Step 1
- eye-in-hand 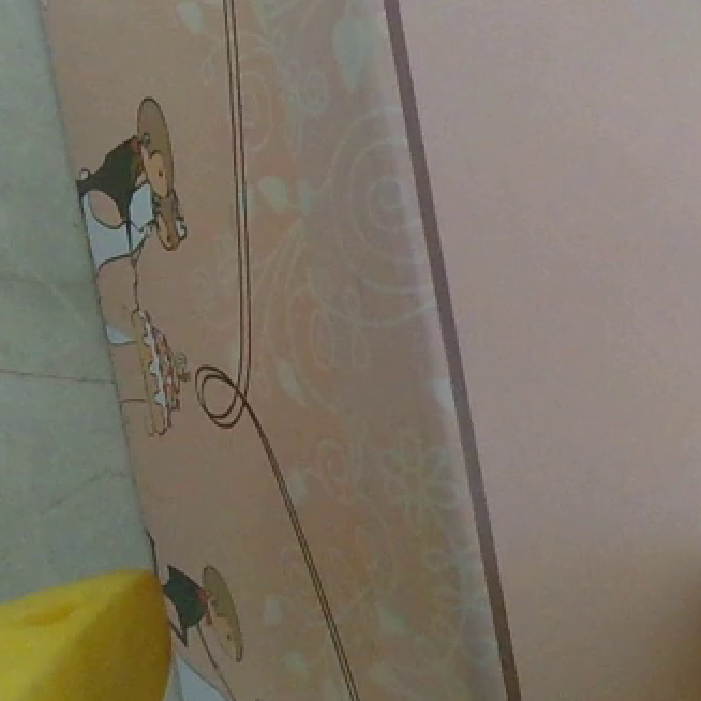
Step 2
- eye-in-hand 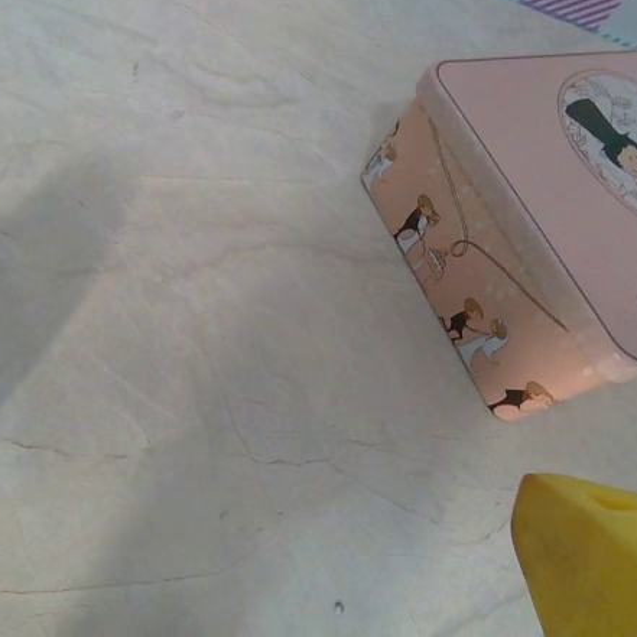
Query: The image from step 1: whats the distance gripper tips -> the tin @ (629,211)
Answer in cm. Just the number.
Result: 4.8
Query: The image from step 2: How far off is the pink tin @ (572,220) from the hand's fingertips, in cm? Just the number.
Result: 23.6
